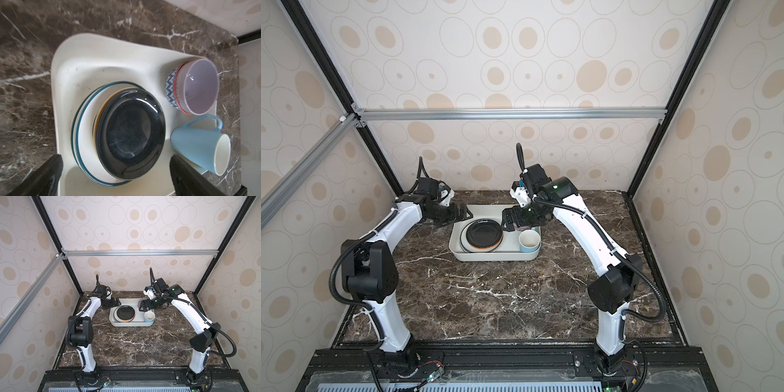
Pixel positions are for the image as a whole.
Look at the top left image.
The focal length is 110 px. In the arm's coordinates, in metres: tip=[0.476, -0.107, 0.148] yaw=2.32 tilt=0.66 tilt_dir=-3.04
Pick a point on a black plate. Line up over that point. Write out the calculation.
Black plate: pixel (130, 134)
Spot straight below the gripper: (88, 132)
Error right in the image ≈ 0.075 m
Error up in the image ≈ -0.008 m
Image right, in the arm's axes = (cos(yaw), sin(yaw)) = (cos(2.32), sin(2.32)) = (-0.681, 0.732)
Image up, in the arm's axes = (-sin(yaw), cos(yaw)) = (-0.732, -0.681)
Move = error right · image right + error up · image up = 0.075 · (-0.681, 0.732) + (-0.008) · (-0.732, -0.681) = (-0.045, 0.060) m
Target = tip + move = (0.476, -0.107) + (-0.045, 0.060) = (0.431, -0.047) m
Distance to move = √((-0.045)² + 0.060²) = 0.075 m
Lined up before the move (within 0.02 m)? 0.075 ≥ 0.02, so no
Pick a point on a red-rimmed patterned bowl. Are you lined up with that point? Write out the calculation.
Red-rimmed patterned bowl: pixel (169, 88)
Spot straight below the gripper: (88, 132)
Error right in the image ≈ 0.179 m
Error up in the image ≈ 0.078 m
Image right, in the arm's axes = (cos(yaw), sin(yaw)) = (cos(2.32), sin(2.32)) = (-0.681, 0.732)
Image up, in the arm's axes = (-sin(yaw), cos(yaw)) = (-0.732, -0.681)
Move = error right · image right + error up · image up = 0.179 · (-0.681, 0.732) + 0.078 · (-0.732, -0.681) = (-0.179, 0.078) m
Target = tip + move = (0.476, -0.107) + (-0.179, 0.078) = (0.297, -0.029) m
Distance to move = √((-0.179)² + 0.078²) = 0.195 m
Lined up (within 0.02 m)? 0.195 ≥ 0.02, so no
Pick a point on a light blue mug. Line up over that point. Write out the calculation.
Light blue mug: pixel (196, 145)
Spot straight below the gripper: (88, 132)
Error right in the image ≈ 0.235 m
Error up in the image ≈ -0.044 m
Image right, in the arm's axes = (cos(yaw), sin(yaw)) = (cos(2.32), sin(2.32)) = (-0.681, 0.732)
Image up, in the arm's axes = (-sin(yaw), cos(yaw)) = (-0.732, -0.681)
Move = error right · image right + error up · image up = 0.235 · (-0.681, 0.732) + (-0.044) · (-0.732, -0.681) = (-0.128, 0.202) m
Target = tip + move = (0.476, -0.107) + (-0.128, 0.202) = (0.348, 0.095) m
Distance to move = √((-0.128)² + 0.202²) = 0.239 m
Lined up before the move (within 0.02 m)? 0.239 ≥ 0.02, so no
